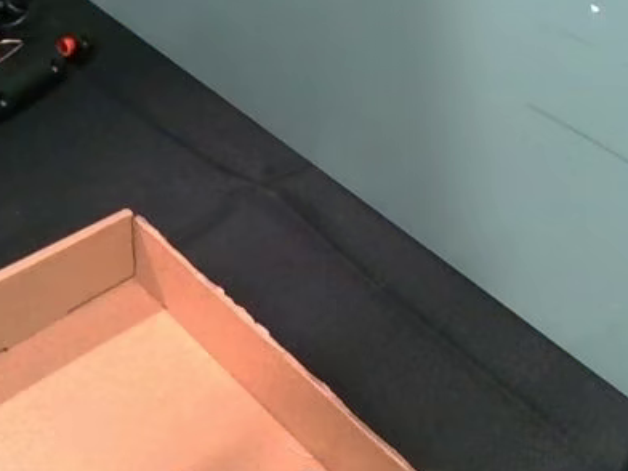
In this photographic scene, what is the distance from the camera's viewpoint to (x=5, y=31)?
0.350 m

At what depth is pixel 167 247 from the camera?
0.257 m

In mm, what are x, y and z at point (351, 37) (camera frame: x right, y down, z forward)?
(35, -193, 637)

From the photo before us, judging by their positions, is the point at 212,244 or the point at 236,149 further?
the point at 236,149

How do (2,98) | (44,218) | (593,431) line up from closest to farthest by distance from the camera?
1. (593,431)
2. (44,218)
3. (2,98)

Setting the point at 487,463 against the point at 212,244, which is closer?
the point at 487,463

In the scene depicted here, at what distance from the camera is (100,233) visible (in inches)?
10.02

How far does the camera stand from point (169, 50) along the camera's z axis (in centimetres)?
85.0

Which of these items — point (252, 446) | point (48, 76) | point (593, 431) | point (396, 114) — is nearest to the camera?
point (252, 446)

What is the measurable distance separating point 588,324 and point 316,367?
417 millimetres

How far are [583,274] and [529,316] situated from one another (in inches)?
3.28

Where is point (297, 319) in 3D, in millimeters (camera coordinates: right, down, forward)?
(-8, 39, 293)

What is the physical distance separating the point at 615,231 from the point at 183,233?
0.390 m

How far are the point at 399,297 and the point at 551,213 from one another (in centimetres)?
31.7

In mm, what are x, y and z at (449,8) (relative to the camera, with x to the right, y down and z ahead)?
(113, -190, 555)

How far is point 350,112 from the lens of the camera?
685mm

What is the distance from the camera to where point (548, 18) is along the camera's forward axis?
1.656 feet

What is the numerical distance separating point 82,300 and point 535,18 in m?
0.413

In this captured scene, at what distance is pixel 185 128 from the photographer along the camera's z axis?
0.368 m

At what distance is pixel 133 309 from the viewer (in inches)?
10.85

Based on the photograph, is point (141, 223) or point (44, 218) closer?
point (141, 223)

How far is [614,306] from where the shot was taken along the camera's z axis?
1.901 feet

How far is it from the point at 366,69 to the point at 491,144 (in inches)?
5.82
